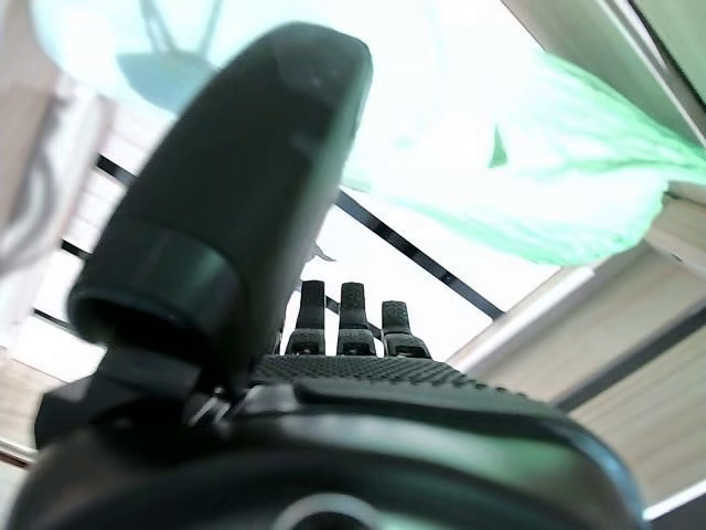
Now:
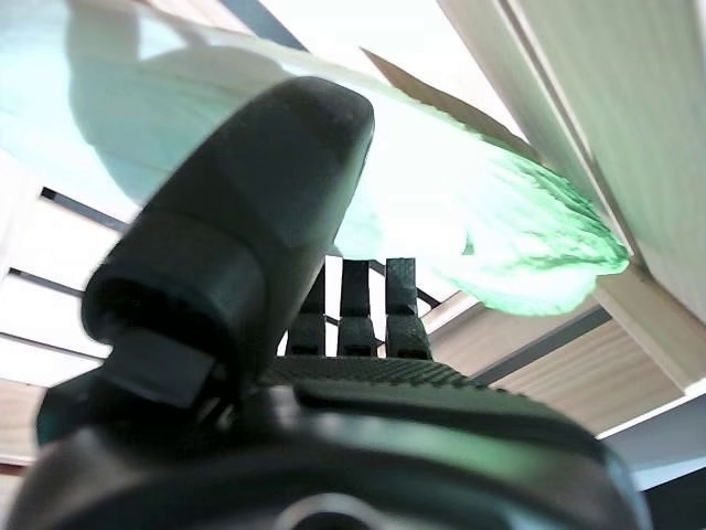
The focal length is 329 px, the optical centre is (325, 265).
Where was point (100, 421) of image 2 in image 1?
on the gripper
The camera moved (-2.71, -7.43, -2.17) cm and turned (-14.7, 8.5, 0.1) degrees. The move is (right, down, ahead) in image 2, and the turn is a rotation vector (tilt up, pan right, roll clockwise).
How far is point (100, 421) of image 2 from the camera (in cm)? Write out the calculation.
Match in image 1: it moves with the camera, so can't triangulate
Depth by eye ≈ 5.0 cm
